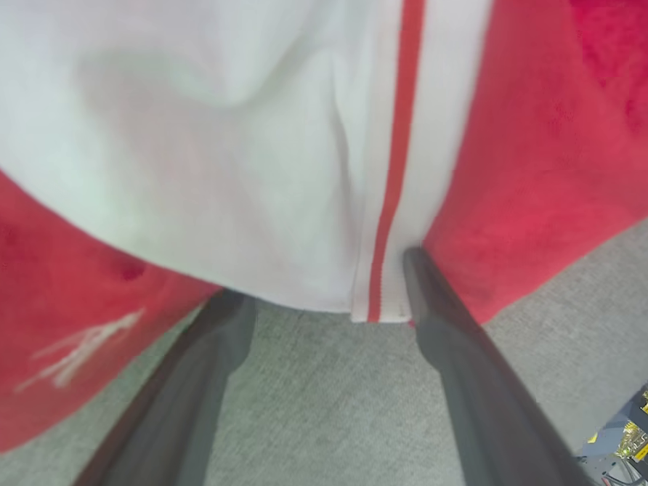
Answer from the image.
Prompt: Guess how far point (x=352, y=322) is from the lens.
Response: 97 mm

Prompt: Guess how far point (x=264, y=469) is from the lens.
Response: 113 mm

Prompt: Guess how far point (x=344, y=322) is from the lens.
Response: 97 mm

Prompt: Guess how far point (x=311, y=340) is from the lens.
Response: 97 mm

Prompt: Guess how far point (x=290, y=386) is from the lens.
Response: 102 mm

Prompt: Guess how far point (x=309, y=428) is from the lens.
Response: 109 mm

